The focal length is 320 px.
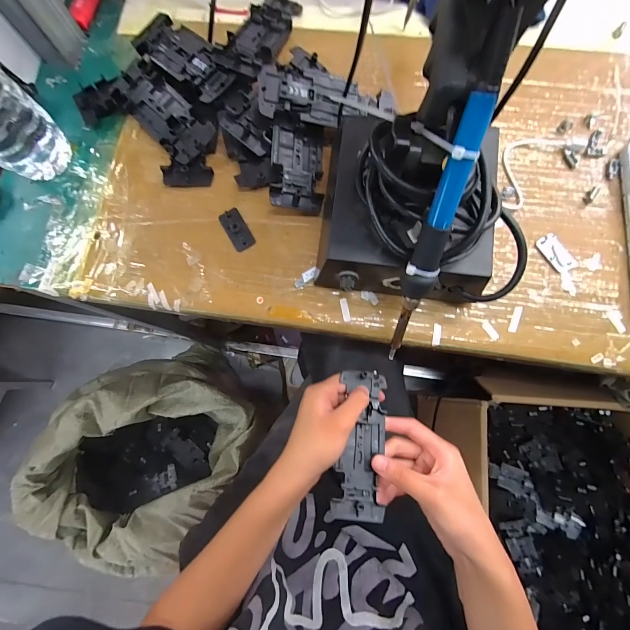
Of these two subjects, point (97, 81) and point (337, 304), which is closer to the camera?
point (337, 304)

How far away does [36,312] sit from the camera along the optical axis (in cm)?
98.6

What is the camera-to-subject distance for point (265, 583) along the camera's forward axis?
0.289 metres

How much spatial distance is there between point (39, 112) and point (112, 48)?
12.9cm

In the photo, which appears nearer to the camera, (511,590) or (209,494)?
(511,590)

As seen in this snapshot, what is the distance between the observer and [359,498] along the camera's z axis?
27.7 cm

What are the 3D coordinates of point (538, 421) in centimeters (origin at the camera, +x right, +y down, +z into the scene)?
(51.9, 24.8, 73.8)

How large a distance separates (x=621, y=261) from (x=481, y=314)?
0.430ft

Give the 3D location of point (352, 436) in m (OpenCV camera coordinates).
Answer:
(0.035, 0.113, 0.297)

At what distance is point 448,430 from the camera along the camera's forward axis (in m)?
0.662

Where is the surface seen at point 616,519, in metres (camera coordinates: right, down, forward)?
(0.668, 0.452, 0.705)

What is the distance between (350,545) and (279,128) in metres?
0.446

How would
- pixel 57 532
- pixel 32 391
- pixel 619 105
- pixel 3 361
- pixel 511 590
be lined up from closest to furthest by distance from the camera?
pixel 511 590, pixel 619 105, pixel 57 532, pixel 32 391, pixel 3 361

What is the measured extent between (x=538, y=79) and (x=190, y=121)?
0.344m

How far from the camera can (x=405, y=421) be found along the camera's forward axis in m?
0.307

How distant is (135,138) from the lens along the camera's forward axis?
1.047 ft

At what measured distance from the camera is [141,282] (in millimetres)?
292

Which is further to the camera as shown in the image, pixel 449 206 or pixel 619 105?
pixel 619 105

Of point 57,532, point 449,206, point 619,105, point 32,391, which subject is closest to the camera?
point 449,206

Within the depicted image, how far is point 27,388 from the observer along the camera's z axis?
3.325 feet

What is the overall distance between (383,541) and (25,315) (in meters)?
1.172

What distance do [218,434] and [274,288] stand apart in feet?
1.605

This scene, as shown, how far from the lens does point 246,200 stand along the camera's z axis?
30.2cm
